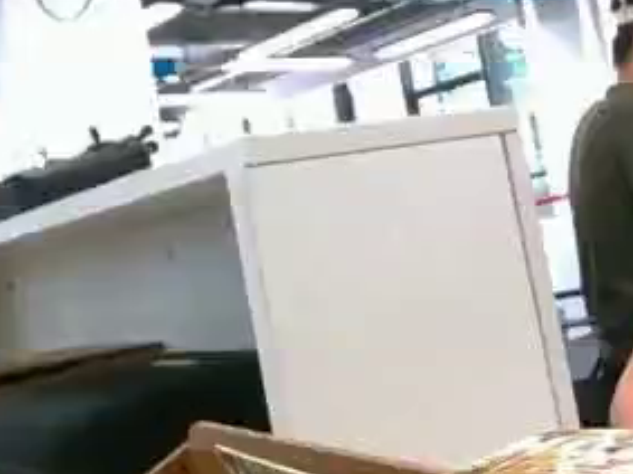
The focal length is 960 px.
I need to know which is nearer the camera, the surface at (365, 363) or the surface at (104, 452). Going with the surface at (365, 363).
How long would a straight line from the surface at (296, 361) to the surface at (347, 352) be? 0.031 m
distance camera the surface at (446, 264) The depth is 0.537 m.
Give me the range from the camera to the surface at (421, 224). Estimated at 0.531 m.
Estimate the real-world distance between the surface at (446, 264) and the surface at (421, 224). About 0.027 m apart.
In three-dimensional space, how far apart are the surface at (104, 452) and the surface at (457, 378)? Roughly 0.238 m in a straight line.
